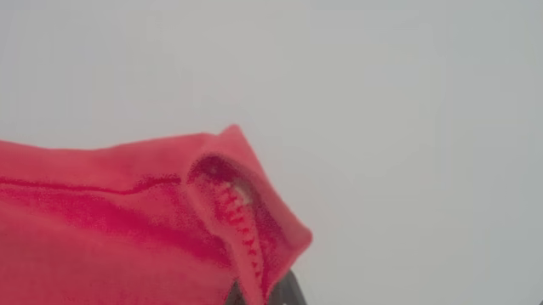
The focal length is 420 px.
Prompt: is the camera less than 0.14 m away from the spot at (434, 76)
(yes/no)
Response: no

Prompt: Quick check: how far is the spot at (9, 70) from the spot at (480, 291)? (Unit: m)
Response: 0.527 m

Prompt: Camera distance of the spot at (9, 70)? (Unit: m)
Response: 0.376 m

